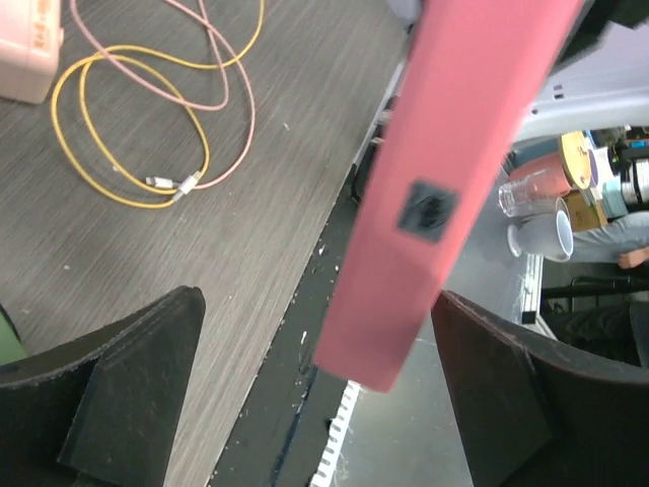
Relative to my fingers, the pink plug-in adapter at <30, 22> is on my left.
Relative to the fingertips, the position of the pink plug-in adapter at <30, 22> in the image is higher.
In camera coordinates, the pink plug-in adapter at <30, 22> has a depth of 219 mm.
